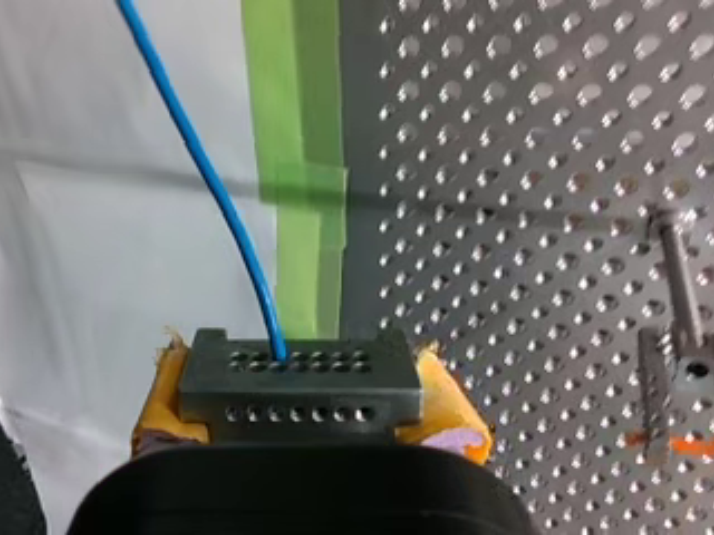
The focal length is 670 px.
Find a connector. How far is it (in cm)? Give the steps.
Position in the image: (300, 380)
Edges: (181, 385), (418, 385)
Span in pixels = 418 − 181 = 237 px
Real span ≈ 4.0 cm
Distance from the camera = focal length × real span ÷ span in pixels = 670 × 4.0 ÷ 237 = 11.3 cm
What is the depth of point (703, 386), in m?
0.207
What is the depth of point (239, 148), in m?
0.370
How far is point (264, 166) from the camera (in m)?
0.368
